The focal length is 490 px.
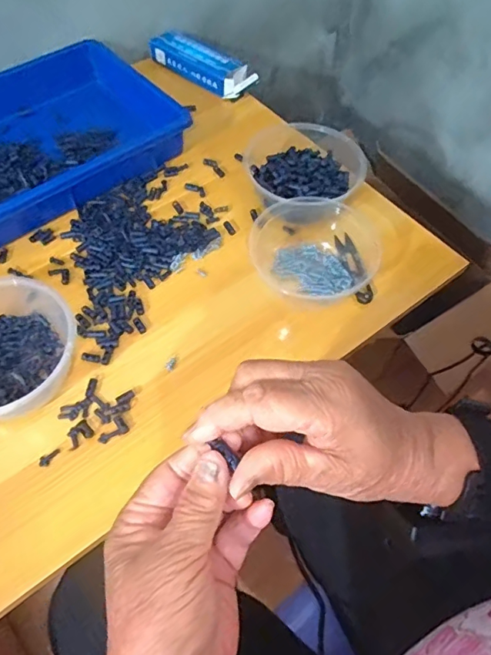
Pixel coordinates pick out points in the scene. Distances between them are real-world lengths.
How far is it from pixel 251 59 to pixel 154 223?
0.53m

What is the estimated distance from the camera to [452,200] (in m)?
1.05

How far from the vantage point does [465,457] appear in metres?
0.27

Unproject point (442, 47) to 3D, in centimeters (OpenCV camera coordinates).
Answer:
(33.8, -48.1, 84.2)

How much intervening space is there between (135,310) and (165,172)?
0.734 ft

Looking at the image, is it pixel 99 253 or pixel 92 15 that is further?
pixel 92 15

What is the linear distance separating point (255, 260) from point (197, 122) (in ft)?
1.02

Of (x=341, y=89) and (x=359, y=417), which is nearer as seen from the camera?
(x=359, y=417)

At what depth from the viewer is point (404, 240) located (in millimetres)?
592

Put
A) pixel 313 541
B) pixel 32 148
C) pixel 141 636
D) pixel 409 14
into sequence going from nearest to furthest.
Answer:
pixel 141 636, pixel 313 541, pixel 32 148, pixel 409 14

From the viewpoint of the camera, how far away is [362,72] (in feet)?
3.34

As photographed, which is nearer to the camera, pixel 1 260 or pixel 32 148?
pixel 1 260

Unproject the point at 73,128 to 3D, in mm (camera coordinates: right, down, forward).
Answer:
(-245, -283, 698)

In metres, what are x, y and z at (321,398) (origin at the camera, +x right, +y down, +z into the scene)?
(0.038, 0.035, 0.242)

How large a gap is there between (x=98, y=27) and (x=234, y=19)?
260mm

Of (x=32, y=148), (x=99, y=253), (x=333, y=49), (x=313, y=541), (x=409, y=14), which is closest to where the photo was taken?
(x=313, y=541)

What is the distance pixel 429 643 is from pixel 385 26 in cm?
96.6

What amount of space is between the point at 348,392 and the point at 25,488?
0.33m

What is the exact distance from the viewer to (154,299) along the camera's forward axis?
54.2 cm

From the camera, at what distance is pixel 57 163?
0.65 metres

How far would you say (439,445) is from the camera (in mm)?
273

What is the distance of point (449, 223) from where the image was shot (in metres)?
1.01

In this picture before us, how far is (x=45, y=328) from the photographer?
0.51 metres
